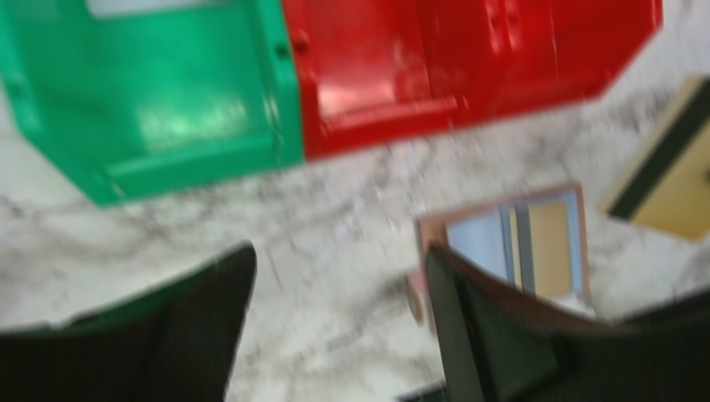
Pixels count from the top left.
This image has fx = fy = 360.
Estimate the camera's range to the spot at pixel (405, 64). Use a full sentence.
The scene depth at the spot at pixel (405, 64) is 10.7 inches.
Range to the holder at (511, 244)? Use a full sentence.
Seen from the camera, the holder at (511, 244) lies at a depth of 11.9 inches.
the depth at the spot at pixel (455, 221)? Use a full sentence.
From where the picture was taken, the spot at pixel (455, 221) is about 11.6 inches away.
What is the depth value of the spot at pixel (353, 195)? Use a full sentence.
The spot at pixel (353, 195) sits 10.8 inches from the camera.
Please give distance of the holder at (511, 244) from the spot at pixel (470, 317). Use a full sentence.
Measured point to point, the holder at (511, 244) and the spot at pixel (470, 317) are 9.1 inches apart.
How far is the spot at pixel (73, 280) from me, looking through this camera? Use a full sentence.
The spot at pixel (73, 280) lies at roughly 9.1 inches from the camera.
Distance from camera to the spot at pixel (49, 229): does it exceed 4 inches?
Yes
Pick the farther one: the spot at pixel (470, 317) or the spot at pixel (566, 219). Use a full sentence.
Between the spot at pixel (566, 219) and the spot at pixel (470, 317), the one that lies farther from the camera is the spot at pixel (566, 219).
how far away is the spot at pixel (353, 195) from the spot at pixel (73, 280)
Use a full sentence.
The spot at pixel (73, 280) and the spot at pixel (353, 195) sit about 7.6 inches from each other.
